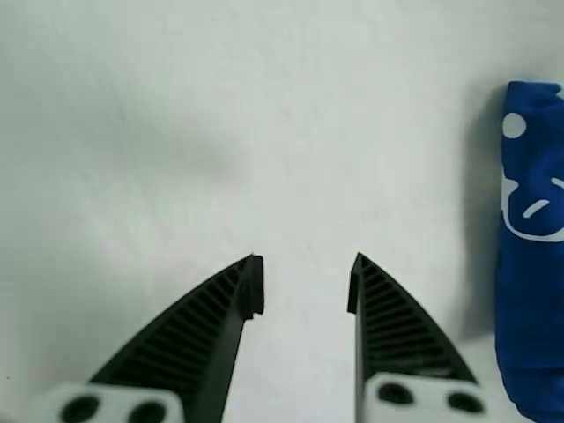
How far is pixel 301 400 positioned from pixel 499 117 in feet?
0.57

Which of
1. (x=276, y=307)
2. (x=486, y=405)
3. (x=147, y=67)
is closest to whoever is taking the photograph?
(x=486, y=405)

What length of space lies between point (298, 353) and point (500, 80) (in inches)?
6.28

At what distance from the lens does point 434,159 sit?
0.574ft

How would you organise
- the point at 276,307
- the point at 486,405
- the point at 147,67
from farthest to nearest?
the point at 276,307 → the point at 147,67 → the point at 486,405

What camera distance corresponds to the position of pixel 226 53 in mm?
161

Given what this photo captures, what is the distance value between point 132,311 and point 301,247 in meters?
0.09

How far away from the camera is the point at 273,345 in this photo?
21.0cm

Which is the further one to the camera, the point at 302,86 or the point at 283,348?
the point at 283,348

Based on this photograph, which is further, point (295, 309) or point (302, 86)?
point (295, 309)

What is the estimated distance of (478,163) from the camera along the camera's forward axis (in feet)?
0.57

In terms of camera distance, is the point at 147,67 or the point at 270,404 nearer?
the point at 147,67

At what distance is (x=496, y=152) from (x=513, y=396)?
0.374 feet

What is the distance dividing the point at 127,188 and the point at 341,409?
0.17 m

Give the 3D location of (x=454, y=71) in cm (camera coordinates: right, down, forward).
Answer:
(7.0, -5.7, 16.2)

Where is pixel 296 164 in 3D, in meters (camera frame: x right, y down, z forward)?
(0.007, -0.021, 0.176)

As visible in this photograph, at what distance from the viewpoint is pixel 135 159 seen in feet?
0.58

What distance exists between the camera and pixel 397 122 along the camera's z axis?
17.0cm

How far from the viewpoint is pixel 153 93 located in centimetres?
16.7

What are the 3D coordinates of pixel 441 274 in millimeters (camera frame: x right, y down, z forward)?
(78, 31, 194)

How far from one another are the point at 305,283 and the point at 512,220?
3.74 inches

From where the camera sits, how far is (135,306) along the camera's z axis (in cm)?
20.3

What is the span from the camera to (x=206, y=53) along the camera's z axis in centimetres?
16.1
